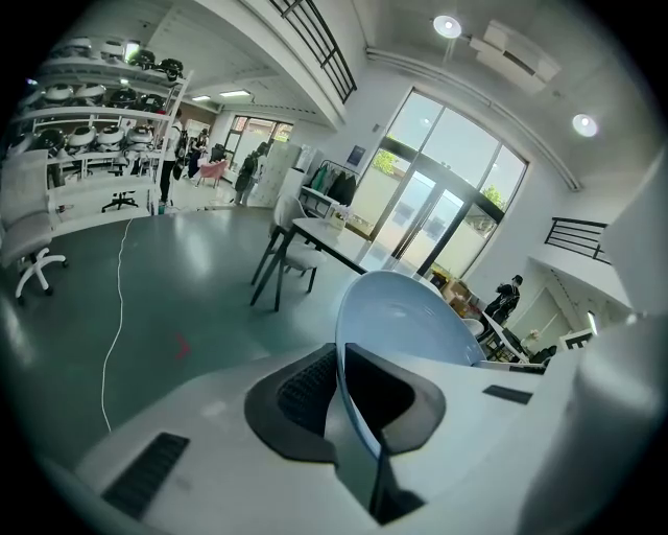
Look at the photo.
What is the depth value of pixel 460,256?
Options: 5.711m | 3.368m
3.368m
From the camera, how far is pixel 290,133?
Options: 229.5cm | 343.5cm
343.5cm
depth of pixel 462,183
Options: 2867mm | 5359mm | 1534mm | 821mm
2867mm
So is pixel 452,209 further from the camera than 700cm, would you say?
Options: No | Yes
No
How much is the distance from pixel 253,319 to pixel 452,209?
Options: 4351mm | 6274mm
4351mm
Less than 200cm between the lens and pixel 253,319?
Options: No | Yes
Yes
